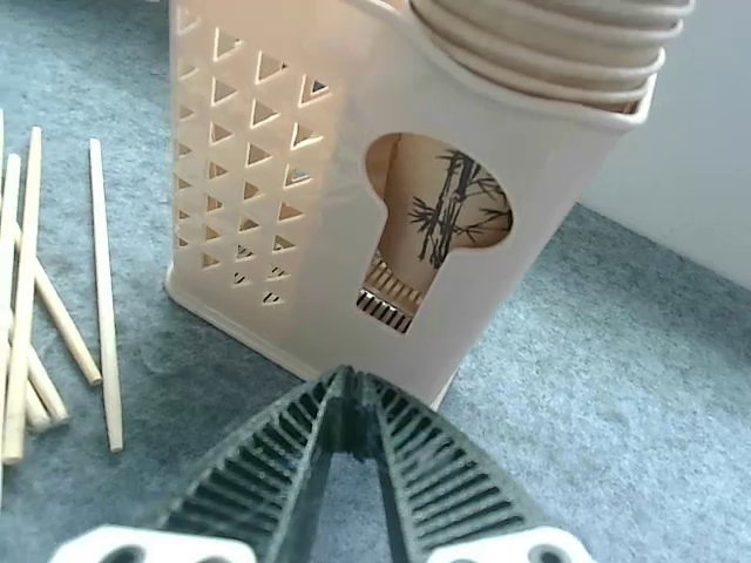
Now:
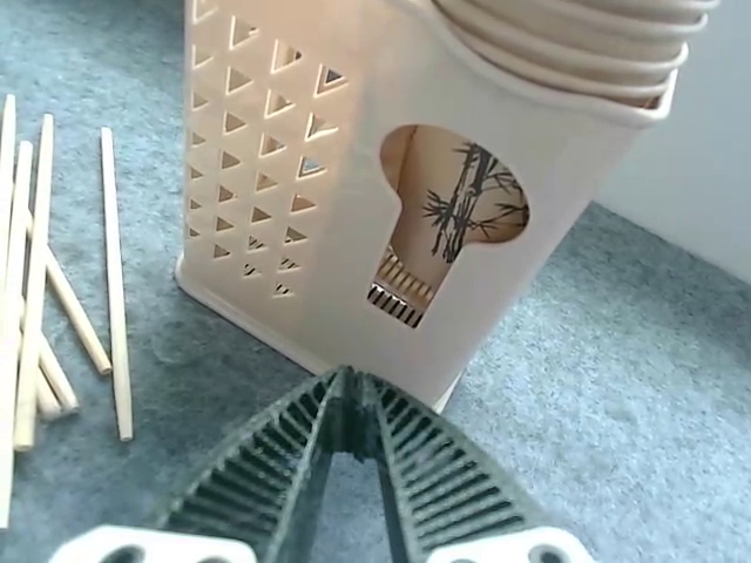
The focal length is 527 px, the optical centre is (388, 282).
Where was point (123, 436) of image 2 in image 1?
[114, 447]
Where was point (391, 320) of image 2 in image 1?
[381, 326]
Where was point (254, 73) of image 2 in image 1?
[238, 83]
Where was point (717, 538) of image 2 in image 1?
[710, 538]
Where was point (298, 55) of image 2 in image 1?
[283, 66]
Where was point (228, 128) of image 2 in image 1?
[214, 138]
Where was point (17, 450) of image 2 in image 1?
[5, 464]
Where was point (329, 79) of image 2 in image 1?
[314, 88]
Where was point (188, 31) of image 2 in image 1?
[173, 42]
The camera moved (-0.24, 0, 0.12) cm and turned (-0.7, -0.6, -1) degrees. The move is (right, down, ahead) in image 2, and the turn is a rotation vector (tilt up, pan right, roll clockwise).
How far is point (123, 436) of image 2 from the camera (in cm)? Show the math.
In image 1: (114, 447)
Lens distortion: small
Without the rotation = (114, 447) rotated by (0.7, 0.6, 1) degrees = (119, 434)
Parallax in x = 119 − 123 = -4 px, too small to triangulate
Depth by eye ≈ 18.9 cm
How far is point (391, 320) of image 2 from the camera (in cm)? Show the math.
In image 1: (381, 326)
Lens distortion: small
Without the rotation = (381, 326) rotated by (0.7, 0.6, 1) degrees = (386, 319)
Parallax in x = 386 − 391 = -5 px, too small to triangulate
Depth by eye ≈ 19.8 cm
